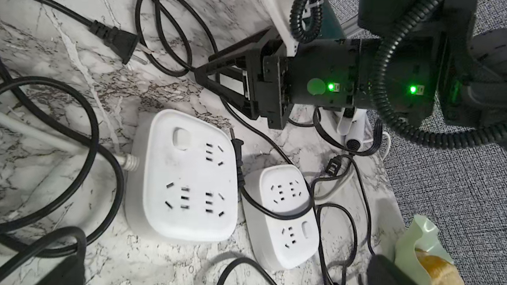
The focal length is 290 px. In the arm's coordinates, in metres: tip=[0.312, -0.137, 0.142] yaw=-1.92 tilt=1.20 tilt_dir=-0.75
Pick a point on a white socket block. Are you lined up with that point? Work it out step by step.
White socket block: pixel (181, 185)
Where the gripper would land if lowered vertically: (69, 282)
Error right in the image: about 0.056 m
Error up in the image: about 0.061 m
Image right, in the arm's axes = (cos(yaw), sin(yaw)) = (cos(-1.92), sin(-1.92)) = (-0.342, -0.940)
Image up, in the arm's axes = (-sin(yaw), cos(yaw)) = (0.940, -0.342)
Move = error right * image right + error up * image up = 0.056 * (-0.342, -0.940) + 0.061 * (0.940, -0.342) = (0.038, -0.074) m
Target = tip + move = (0.312, -0.137) + (0.038, -0.074) = (0.350, -0.211) m
Length of the move = sqrt(0.038^2 + (-0.074)^2) = 0.083 m
Lined up (within 0.02 m)? 0.083 >= 0.02, so no
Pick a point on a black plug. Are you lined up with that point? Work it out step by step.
Black plug: pixel (118, 40)
Where the gripper would land if lowered vertically: (69, 282)
Error right in the image: about -0.010 m, after correcting for the viewing angle (in raw pixels, the point is right of the landing spot)
Error up in the image: about 0.168 m
Image right, in the arm's axes = (cos(yaw), sin(yaw)) = (cos(-1.92), sin(-1.92)) = (-0.342, -0.940)
Image up, in the arm's axes = (-sin(yaw), cos(yaw)) = (0.940, -0.342)
Move = error right * image right + error up * image up = -0.010 * (-0.342, -0.940) + 0.168 * (0.940, -0.342) = (0.161, -0.048) m
Target = tip + move = (0.312, -0.137) + (0.161, -0.048) = (0.473, -0.185) m
Length of the move = sqrt(0.161^2 + (-0.048)^2) = 0.168 m
Lined up (within 0.02 m)? 0.168 >= 0.02, so no
